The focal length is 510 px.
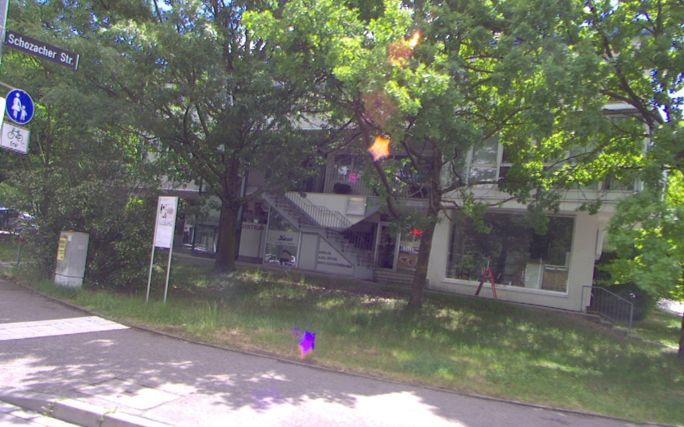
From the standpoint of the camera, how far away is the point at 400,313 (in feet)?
42.4

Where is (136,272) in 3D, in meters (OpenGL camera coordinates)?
(-4.35, -1.20, -10.60)

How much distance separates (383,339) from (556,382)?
2878 mm

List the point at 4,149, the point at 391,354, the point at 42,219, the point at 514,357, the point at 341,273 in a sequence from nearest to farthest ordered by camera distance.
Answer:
the point at 4,149
the point at 391,354
the point at 514,357
the point at 42,219
the point at 341,273

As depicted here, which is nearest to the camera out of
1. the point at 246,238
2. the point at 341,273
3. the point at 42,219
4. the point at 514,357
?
the point at 514,357

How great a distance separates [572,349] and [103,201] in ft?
33.5

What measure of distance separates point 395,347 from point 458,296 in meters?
8.76

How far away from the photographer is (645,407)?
6.54 metres

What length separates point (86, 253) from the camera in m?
9.97

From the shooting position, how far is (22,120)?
6680 mm

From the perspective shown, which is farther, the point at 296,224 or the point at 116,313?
the point at 296,224

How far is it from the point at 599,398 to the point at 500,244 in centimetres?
2484

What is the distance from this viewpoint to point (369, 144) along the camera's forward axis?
9627mm

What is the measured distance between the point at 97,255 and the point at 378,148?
6.14m

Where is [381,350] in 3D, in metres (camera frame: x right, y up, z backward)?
(0.63, -2.09, -7.96)

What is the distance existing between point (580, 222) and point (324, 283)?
9.50m

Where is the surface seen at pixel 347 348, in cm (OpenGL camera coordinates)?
(8, -204, -788)

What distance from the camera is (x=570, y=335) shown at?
1233cm

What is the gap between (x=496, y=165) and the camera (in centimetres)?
1996

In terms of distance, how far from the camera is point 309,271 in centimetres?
2341

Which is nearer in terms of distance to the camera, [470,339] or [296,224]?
[470,339]

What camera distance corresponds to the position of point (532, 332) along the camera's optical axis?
12.2 meters

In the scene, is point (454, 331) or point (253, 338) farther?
point (454, 331)
